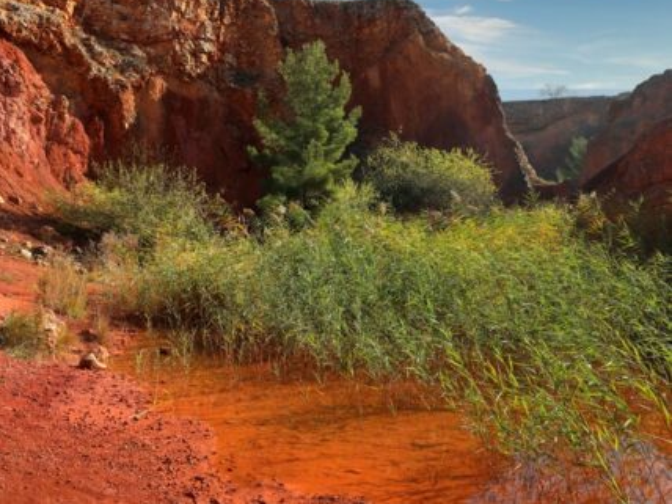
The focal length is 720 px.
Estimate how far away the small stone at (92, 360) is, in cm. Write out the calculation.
Opposite edges: (78, 362), (106, 366)
Physical size ~ 26.7 cm
Size in the image = sqrt((106 - 78)**2 + (366 - 362)**2) = 28 px
Depth = focal length * physical size / size in the image = 720 * 26.7 / 28 = 686.6 cm
